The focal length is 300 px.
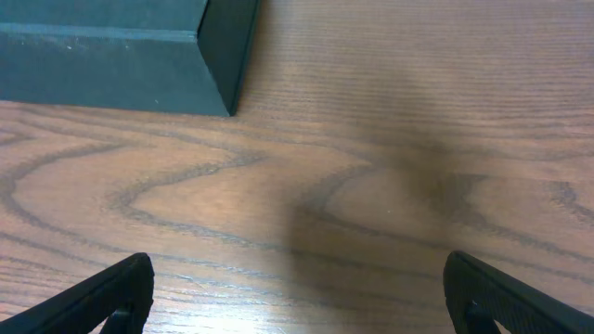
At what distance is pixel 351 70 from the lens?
0.255m

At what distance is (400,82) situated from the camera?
0.814 feet

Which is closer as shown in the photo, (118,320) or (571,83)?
(118,320)

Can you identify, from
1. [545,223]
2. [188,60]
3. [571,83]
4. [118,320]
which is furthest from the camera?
[571,83]

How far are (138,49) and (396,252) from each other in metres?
0.203

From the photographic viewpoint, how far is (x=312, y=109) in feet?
0.795

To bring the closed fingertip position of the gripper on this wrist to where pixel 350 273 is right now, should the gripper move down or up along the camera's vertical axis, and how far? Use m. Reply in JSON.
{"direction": "down", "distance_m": 0.035}

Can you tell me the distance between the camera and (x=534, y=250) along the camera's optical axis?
7.63 inches

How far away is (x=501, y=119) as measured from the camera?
231 millimetres

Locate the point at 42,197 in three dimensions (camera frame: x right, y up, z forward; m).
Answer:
(-0.190, -0.024, 0.224)

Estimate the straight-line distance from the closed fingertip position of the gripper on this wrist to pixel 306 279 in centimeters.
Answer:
10.7

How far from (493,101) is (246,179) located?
0.666 feet

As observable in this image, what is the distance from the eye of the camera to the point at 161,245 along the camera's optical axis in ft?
0.679

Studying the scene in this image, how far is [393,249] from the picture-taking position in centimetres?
19.9

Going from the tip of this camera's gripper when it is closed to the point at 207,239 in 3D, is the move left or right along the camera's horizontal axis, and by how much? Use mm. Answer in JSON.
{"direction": "left", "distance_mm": 59}

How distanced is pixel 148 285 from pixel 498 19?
1.101ft

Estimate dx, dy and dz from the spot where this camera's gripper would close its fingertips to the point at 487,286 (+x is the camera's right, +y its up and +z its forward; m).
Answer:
(0.047, 0.006, -0.022)

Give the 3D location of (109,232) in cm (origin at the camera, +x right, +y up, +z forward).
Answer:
(-13.1, -4.8, 21.2)

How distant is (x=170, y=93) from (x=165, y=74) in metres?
0.022

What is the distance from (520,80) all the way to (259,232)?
0.241 m

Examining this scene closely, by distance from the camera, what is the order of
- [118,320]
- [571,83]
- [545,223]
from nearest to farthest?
[118,320] → [545,223] → [571,83]

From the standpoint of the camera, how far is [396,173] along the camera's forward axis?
0.717 ft

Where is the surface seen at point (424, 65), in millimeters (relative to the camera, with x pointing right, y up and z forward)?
(110, 85, 254)

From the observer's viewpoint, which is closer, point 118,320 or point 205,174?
point 118,320

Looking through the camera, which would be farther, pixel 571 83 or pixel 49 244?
pixel 571 83

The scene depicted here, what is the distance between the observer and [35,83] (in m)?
0.222

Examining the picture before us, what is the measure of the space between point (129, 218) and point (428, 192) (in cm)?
21.4
